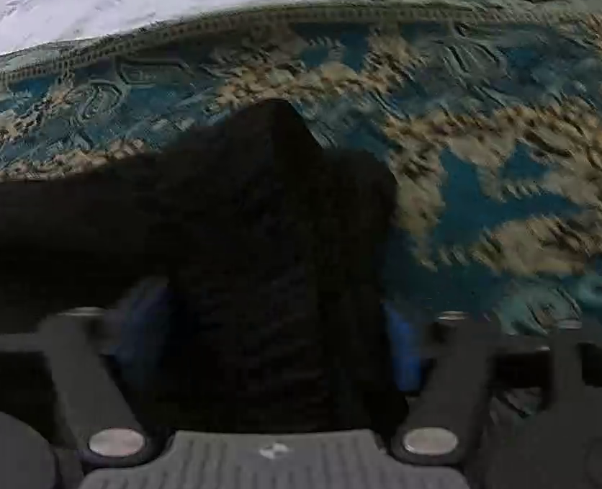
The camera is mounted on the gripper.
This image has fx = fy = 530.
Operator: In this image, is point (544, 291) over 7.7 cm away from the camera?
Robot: yep
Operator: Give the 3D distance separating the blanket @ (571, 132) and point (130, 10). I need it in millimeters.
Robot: Close to 434 mm.
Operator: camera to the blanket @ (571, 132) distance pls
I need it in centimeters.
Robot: It's about 22.2 cm away.
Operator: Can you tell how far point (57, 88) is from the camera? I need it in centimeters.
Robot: 34.9 cm, roughly.
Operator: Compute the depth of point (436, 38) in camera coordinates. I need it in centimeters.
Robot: The depth is 30.8 cm.
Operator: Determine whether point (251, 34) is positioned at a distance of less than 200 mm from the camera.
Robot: nope
